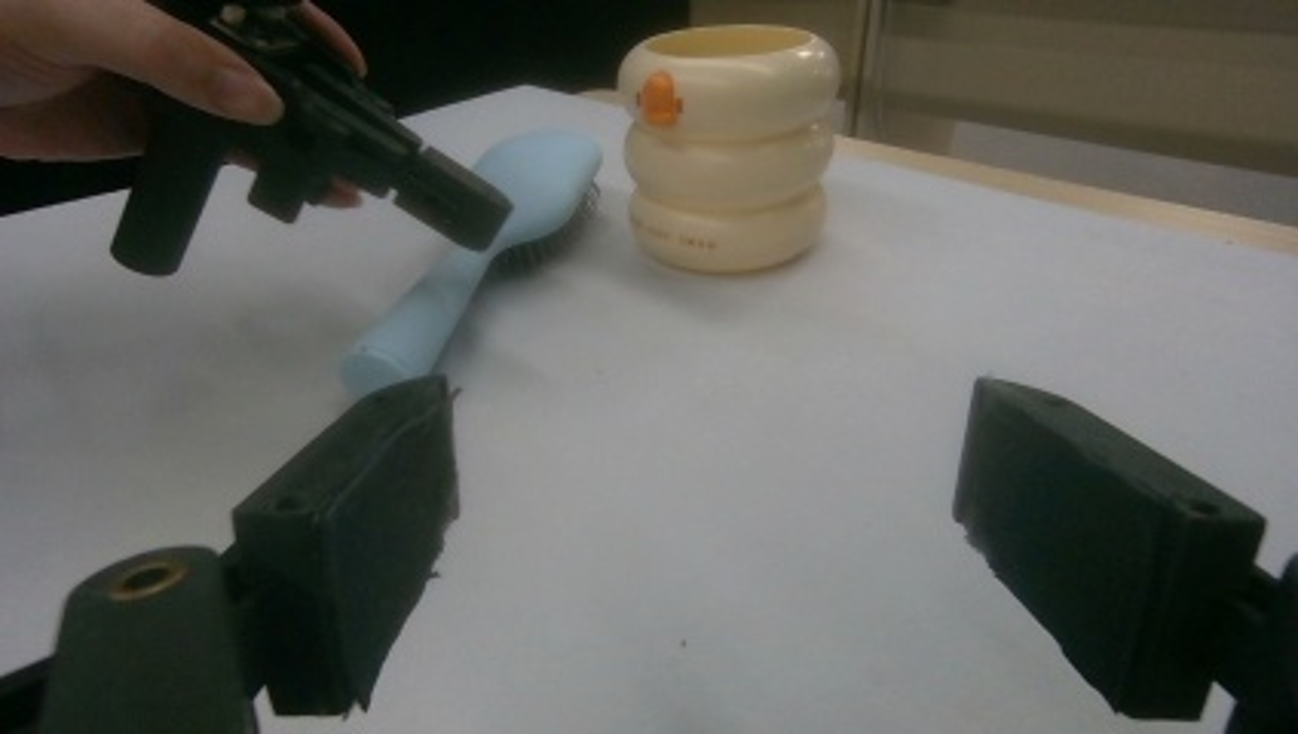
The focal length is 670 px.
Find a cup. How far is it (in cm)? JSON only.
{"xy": [727, 87], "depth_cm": 28.1}
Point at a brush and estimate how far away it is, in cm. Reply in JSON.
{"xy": [543, 163], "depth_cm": 36.1}
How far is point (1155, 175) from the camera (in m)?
1.38
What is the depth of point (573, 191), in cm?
35.0
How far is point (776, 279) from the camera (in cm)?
32.9
